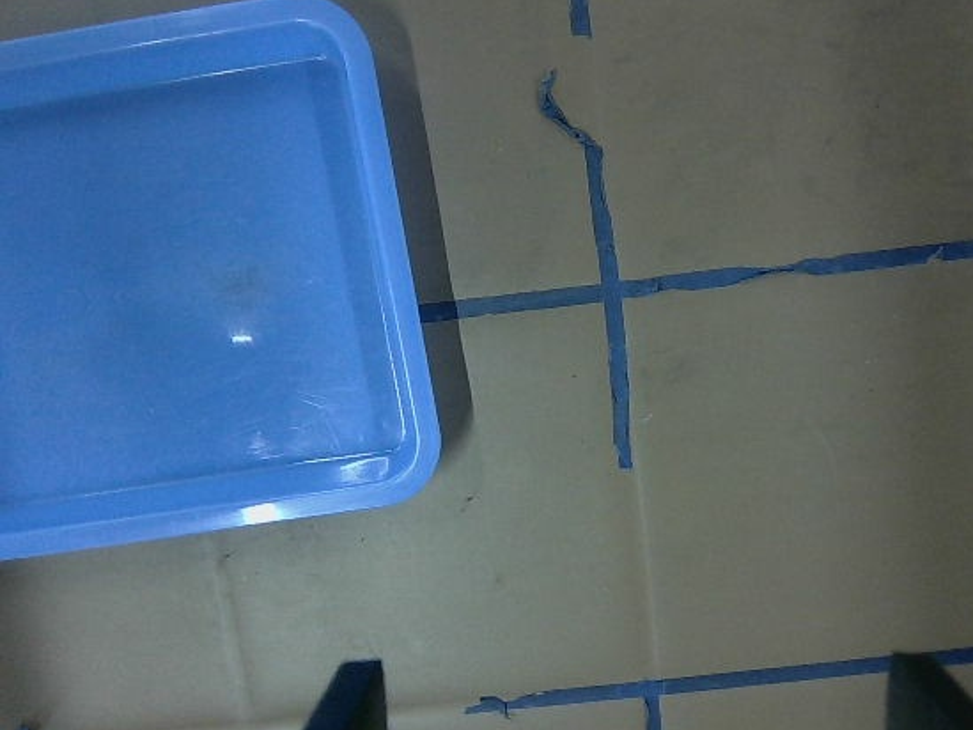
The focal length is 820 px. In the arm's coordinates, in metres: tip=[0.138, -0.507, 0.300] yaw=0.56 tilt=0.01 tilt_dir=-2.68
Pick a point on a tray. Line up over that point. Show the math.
Tray: pixel (179, 271)
Going straight down, the gripper lands at: (599, 419)
Offset right in the picture ~ -0.230 m
Offset up in the picture ~ 0.087 m
Picture right, in the arm's axes = (cos(yaw), sin(yaw)) = (cos(0.56), sin(0.56)) = (0.847, 0.531)
Picture up, in the arm's axes = (-sin(yaw), cos(yaw)) = (-0.531, 0.847)
Move = offset right * picture right + offset up * picture up = -0.230 * (0.847, 0.531) + 0.087 * (-0.531, 0.847) = (-0.241, -0.048) m
Goal = tip + move = (0.138, -0.507) + (-0.241, -0.048) = (-0.103, -0.555) m
Length of the move = sqrt((-0.241)**2 + (-0.048)**2) = 0.246 m
Lined up already (within 0.02 m)? 0.246 >= 0.02, so no
